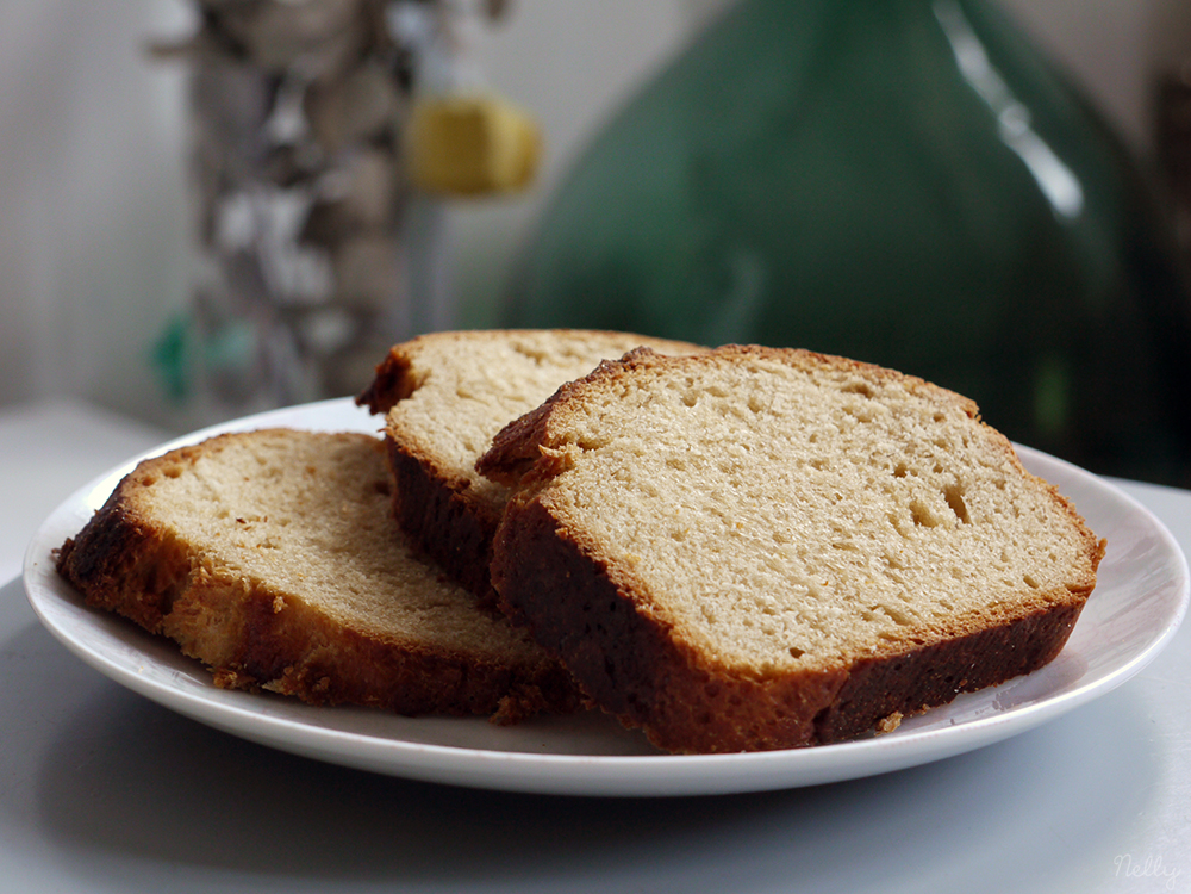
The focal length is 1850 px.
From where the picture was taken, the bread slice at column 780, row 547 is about 13 inches away.
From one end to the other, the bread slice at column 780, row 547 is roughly 4 inches.
